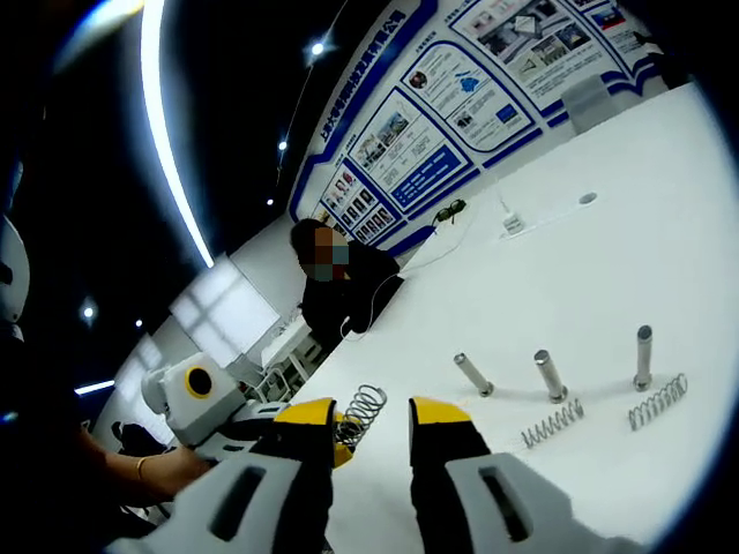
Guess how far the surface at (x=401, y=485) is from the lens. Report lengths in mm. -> That's 178 mm.
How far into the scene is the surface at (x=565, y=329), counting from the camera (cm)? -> Looks like 18.4 cm.
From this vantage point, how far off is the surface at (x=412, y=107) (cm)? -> The camera is 183.3 cm from the surface at (x=412, y=107).
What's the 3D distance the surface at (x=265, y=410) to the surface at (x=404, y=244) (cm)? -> Looks like 332.8 cm.
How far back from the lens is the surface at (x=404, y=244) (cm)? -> I'd say 338.4 cm.
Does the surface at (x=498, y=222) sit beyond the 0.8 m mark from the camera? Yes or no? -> No
